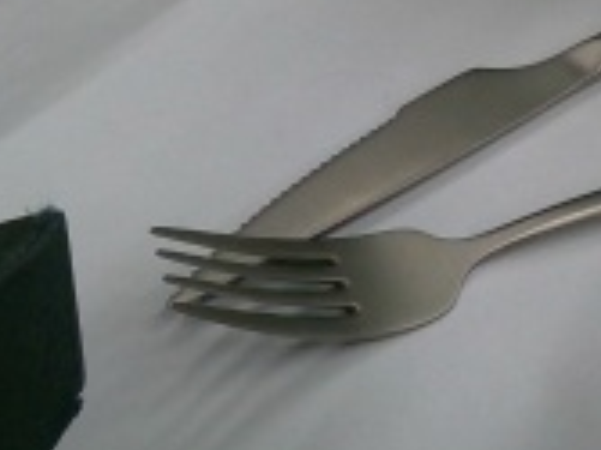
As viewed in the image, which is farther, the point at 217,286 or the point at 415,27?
the point at 415,27

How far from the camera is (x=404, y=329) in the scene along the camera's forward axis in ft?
0.512

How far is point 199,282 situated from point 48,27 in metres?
0.090

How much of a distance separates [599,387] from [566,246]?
0.108 ft

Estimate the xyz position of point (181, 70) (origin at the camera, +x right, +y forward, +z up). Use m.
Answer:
(-0.029, 0.199, 0.039)

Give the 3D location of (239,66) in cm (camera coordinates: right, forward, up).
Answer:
(-1.5, 20.0, 4.0)

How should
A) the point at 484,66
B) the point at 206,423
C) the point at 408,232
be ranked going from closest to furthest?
the point at 206,423
the point at 408,232
the point at 484,66

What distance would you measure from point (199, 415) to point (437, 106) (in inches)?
3.66

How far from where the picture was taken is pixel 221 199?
175 millimetres

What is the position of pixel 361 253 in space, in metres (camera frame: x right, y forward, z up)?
(0.013, 0.166, -0.006)

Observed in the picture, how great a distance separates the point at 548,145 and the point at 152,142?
94 millimetres

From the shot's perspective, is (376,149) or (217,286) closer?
(217,286)

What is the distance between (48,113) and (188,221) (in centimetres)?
4.7

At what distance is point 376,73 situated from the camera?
0.198 m

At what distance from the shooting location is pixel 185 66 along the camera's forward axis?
7.86 inches

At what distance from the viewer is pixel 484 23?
212 mm

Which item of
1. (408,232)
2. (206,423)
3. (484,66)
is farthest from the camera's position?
(484,66)

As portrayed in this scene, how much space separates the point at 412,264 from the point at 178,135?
0.208 feet

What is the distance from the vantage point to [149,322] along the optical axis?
157 mm

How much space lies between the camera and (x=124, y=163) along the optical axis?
7.11 inches

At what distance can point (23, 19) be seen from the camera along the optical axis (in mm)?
209

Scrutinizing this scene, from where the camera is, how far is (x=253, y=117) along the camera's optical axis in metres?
0.189

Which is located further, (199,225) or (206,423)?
(199,225)
